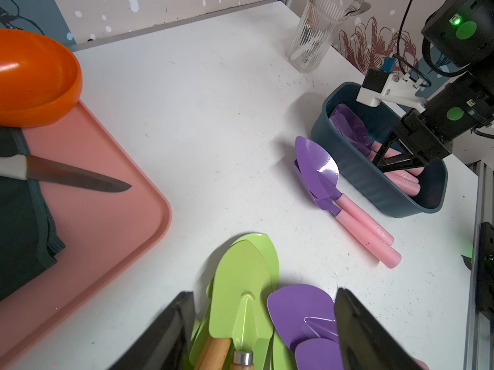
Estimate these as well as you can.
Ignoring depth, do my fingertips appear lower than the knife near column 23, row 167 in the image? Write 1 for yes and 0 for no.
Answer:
1.
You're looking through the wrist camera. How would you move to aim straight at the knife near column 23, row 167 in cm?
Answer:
24.9 centimetres left / 0.3 centimetres up.
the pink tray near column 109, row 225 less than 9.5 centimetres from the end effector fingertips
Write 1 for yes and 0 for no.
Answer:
0
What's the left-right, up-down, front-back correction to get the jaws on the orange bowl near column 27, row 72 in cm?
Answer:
27.4 centimetres left / 8.5 centimetres up / 20.3 centimetres forward.
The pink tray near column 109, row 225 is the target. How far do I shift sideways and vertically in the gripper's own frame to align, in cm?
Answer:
16.9 centimetres left / 5.5 centimetres down.
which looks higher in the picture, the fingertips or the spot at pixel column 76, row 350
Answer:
The fingertips.
